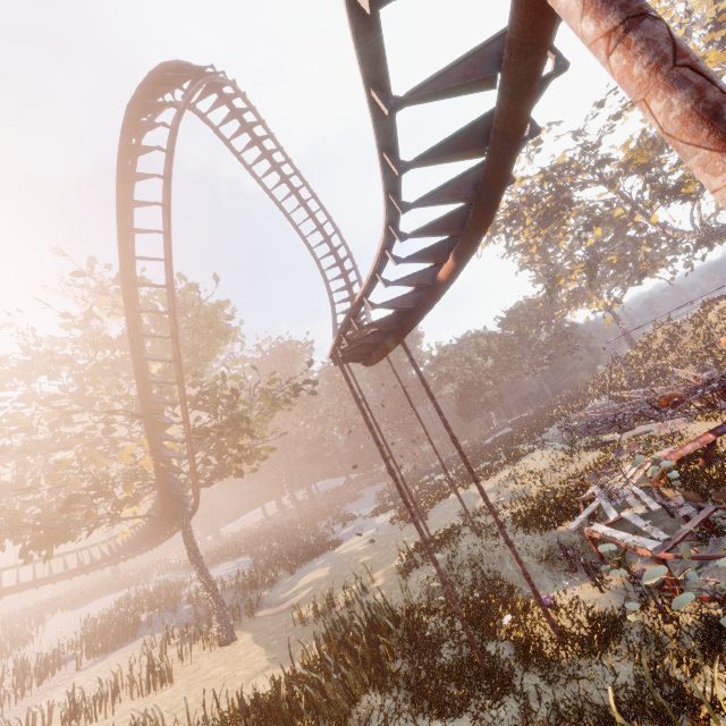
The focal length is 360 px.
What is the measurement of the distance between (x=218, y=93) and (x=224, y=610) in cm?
2440

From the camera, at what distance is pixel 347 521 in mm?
37406

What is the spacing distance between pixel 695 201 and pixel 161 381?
48.8 meters

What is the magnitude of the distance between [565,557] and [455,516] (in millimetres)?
9993

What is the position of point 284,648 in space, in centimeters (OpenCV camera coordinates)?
(-325, 1176, 1497)

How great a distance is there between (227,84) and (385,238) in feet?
46.3

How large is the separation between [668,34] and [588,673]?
449 inches

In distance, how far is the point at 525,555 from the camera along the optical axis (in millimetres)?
13906

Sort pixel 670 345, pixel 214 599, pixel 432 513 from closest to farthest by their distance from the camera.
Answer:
pixel 214 599 < pixel 432 513 < pixel 670 345

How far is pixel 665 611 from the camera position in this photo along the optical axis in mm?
8883

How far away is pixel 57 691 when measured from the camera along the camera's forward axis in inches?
663

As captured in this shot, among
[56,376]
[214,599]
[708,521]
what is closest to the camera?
[708,521]

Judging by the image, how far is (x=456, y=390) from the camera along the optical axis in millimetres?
75312

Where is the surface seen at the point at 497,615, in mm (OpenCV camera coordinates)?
(4302, 8078, 11617)

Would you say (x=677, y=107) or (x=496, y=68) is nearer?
(x=677, y=107)

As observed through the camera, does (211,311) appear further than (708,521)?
Yes

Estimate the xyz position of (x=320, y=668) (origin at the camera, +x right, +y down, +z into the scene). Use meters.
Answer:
(-1.37, 9.82, 11.66)

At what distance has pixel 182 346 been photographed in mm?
17609

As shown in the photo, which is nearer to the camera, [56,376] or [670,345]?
[56,376]

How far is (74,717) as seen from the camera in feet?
46.1

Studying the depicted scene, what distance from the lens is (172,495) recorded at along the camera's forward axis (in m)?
17.0

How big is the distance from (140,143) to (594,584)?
21.5 m

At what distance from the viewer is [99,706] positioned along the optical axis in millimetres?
14117
